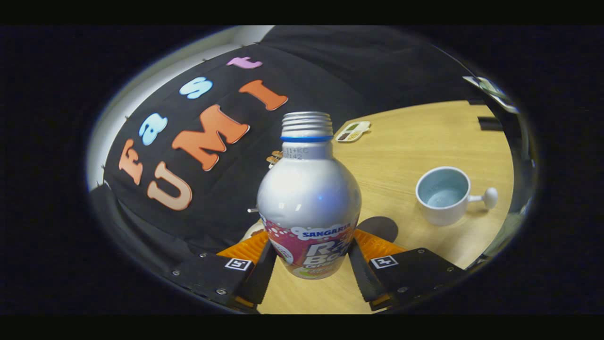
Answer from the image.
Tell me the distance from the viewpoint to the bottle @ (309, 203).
That's 7.4 cm.
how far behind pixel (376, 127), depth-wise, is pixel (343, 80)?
Around 20.8 cm, I think.
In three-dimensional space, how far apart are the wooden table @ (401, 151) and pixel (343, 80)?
Best guess: 61.5 cm.
